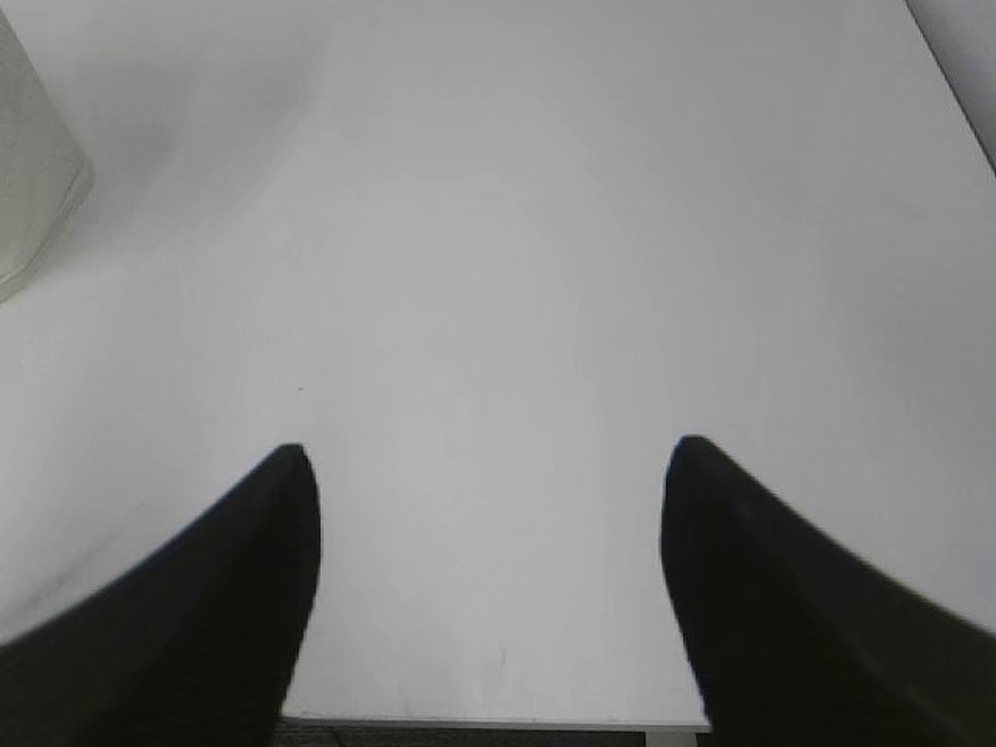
From the wrist camera view, how far is the bag at <31, 173> from the fingertips?
1: 0.201 metres 2: 0.360 metres
2
